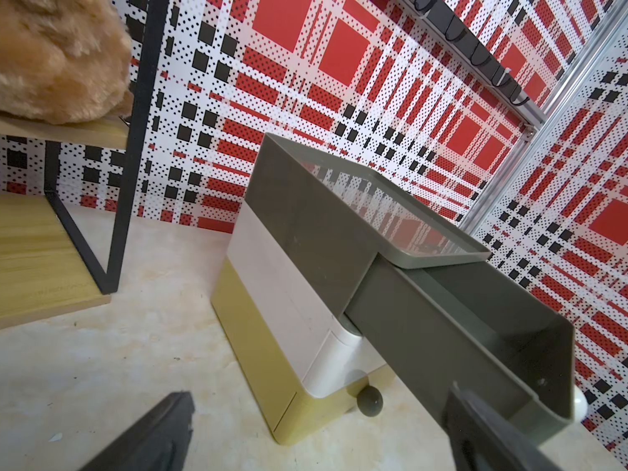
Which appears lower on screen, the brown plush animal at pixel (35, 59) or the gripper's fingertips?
the gripper's fingertips
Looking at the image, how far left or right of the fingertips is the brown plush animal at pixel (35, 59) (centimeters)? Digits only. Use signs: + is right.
-14.6
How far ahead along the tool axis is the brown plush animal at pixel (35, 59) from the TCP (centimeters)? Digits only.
10.7
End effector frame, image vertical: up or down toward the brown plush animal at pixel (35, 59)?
up
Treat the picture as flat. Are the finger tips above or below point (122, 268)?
below
